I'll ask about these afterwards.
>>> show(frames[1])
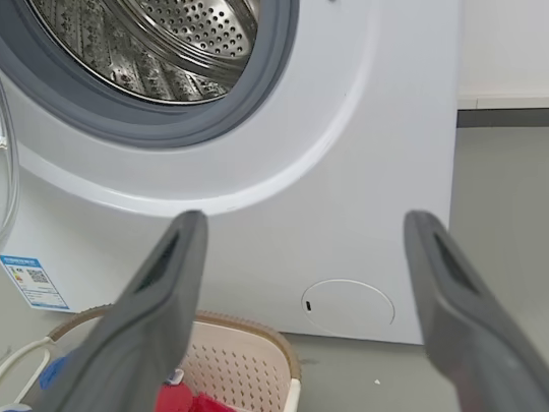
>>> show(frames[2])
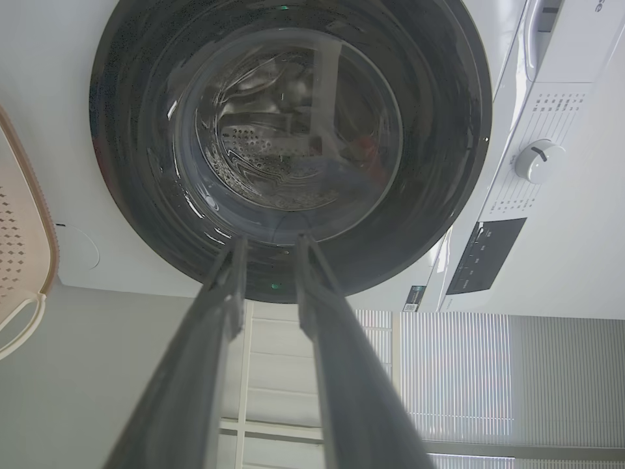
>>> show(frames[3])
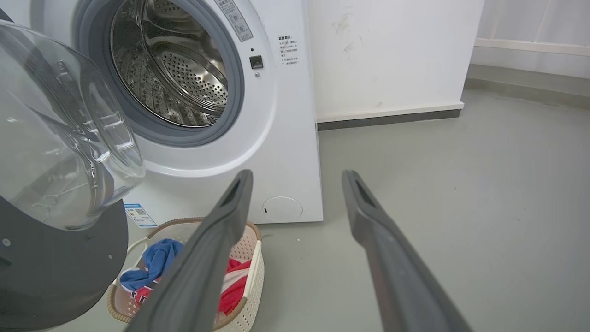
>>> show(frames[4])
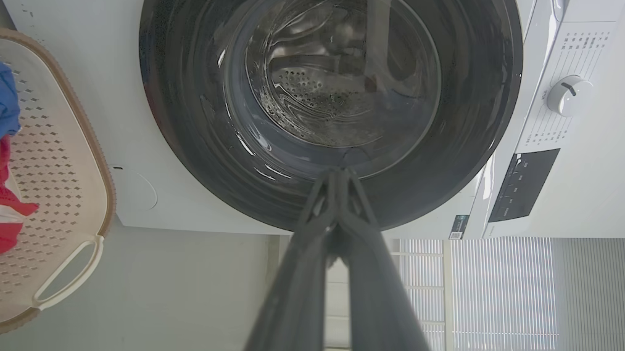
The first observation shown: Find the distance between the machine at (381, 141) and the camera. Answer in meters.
I'd estimate 0.452 metres.
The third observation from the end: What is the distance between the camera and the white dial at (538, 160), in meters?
0.448 metres from the camera.
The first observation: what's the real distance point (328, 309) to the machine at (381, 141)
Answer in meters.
roughly 0.253 metres
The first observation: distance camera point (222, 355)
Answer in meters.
Looks like 0.586 metres.
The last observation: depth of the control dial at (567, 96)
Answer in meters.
Maybe 0.382 metres.
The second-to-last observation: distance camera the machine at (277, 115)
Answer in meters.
Around 0.464 metres.
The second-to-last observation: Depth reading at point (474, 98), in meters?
Point (474, 98) sits about 1.152 metres away.
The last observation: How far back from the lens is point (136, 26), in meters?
Roughly 0.408 metres from the viewpoint.
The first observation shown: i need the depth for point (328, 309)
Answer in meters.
Roughly 0.621 metres.
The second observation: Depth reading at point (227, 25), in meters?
Approximately 0.329 metres.
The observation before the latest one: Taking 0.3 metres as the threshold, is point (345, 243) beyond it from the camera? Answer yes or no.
Yes
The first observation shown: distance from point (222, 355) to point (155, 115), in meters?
Somewhere around 0.282 metres.
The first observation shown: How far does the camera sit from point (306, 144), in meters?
It's about 0.492 metres away.
